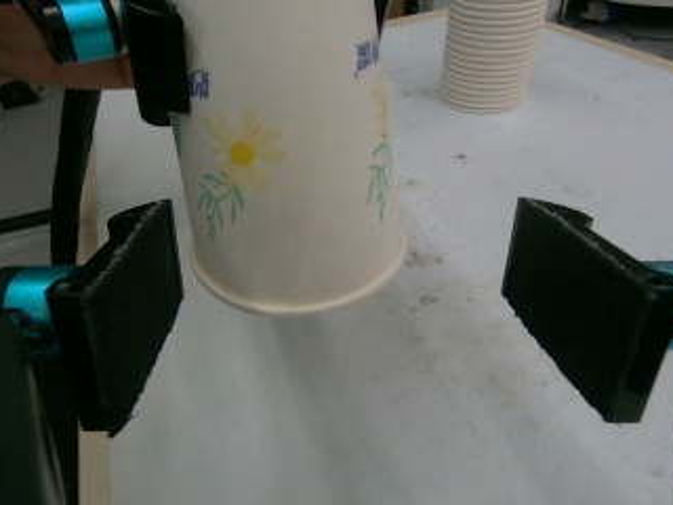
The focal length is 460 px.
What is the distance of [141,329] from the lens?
0.291 ft

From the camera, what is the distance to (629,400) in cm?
8.5

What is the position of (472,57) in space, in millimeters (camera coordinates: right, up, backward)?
(106, 153, -366)

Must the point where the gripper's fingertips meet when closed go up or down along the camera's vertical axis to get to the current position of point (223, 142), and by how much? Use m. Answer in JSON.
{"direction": "up", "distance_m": 0.035}

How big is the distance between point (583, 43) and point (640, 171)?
0.251 meters

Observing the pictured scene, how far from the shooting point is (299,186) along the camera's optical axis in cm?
11.2

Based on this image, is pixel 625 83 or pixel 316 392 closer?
pixel 316 392

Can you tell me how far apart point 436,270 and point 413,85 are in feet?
0.826

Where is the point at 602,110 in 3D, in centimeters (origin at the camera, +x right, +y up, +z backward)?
(21.3, 11.4, -38.1)

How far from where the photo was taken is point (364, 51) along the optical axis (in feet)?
0.353

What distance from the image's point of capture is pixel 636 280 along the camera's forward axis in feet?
0.258

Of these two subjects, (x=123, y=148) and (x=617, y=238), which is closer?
(x=617, y=238)

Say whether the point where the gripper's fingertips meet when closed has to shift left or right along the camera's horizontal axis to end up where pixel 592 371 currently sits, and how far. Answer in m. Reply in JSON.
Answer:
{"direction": "right", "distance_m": 0.047}

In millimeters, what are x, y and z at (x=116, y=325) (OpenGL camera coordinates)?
(-39, -13, -78)

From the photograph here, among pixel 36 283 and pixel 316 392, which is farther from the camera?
pixel 316 392

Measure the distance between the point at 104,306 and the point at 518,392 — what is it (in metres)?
0.177

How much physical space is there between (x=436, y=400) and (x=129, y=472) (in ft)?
0.424

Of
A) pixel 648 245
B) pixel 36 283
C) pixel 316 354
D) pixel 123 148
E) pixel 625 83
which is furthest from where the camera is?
pixel 625 83

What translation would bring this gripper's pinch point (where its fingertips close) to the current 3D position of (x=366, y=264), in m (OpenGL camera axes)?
(0.007, 0.005, -0.018)

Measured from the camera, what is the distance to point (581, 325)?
3.60 inches

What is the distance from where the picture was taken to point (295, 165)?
4.32 inches

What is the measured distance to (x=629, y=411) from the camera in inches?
3.38

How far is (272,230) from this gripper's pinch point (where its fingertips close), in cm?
2.3

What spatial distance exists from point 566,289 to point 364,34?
71 millimetres

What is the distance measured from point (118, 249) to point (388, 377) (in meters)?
0.149

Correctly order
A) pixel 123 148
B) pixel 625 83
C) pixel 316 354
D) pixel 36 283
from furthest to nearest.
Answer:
pixel 625 83 > pixel 123 148 > pixel 316 354 > pixel 36 283

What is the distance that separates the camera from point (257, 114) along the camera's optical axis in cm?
10.3
